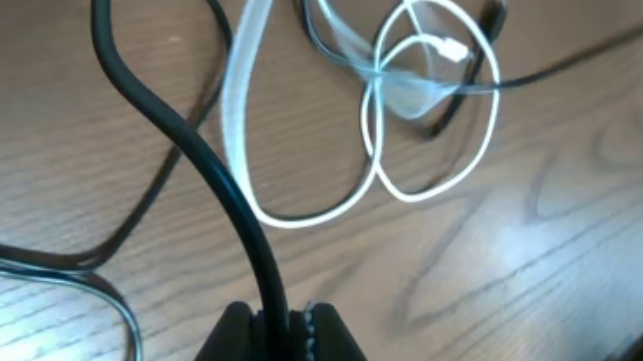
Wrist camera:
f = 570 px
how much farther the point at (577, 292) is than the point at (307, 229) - 6.8 inches
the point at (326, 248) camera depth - 11.4 inches
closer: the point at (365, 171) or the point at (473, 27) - the point at (365, 171)
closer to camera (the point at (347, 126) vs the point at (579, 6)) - the point at (347, 126)
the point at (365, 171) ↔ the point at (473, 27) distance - 4.9 inches
